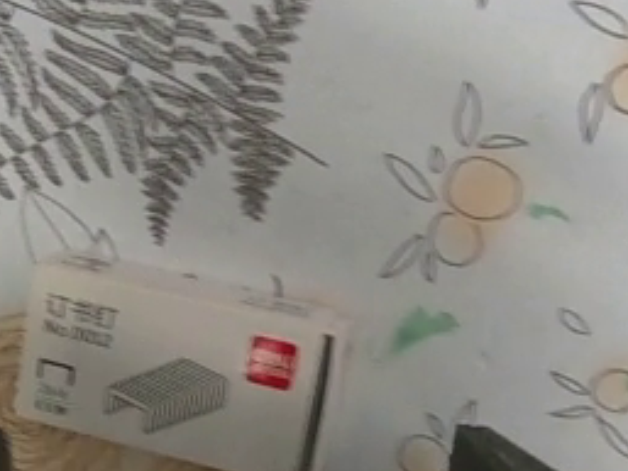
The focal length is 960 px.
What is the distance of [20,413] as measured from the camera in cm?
17.4

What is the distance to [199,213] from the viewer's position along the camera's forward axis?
18.0 cm

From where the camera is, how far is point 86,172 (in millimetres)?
183

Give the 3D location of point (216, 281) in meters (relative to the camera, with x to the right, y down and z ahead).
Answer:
(-0.019, 0.009, 0.180)

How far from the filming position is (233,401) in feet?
0.55

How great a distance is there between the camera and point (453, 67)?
0.17 meters

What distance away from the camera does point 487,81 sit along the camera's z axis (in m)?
0.17

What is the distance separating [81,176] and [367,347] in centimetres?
6.3

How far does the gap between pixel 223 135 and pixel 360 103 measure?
25 mm

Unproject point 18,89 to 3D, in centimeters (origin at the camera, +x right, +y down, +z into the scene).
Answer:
(-5.7, -2.8, 18.3)

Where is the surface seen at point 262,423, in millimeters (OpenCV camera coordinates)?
(-9, 33, 167)

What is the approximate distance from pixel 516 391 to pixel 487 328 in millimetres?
13

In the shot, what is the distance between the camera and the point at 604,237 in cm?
17.0

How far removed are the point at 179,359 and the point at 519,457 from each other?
0.07 m

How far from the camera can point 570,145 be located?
0.17 metres

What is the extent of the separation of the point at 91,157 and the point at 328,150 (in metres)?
0.04

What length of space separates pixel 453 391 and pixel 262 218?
0.155 feet

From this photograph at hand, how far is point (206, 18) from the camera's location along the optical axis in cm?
17.6
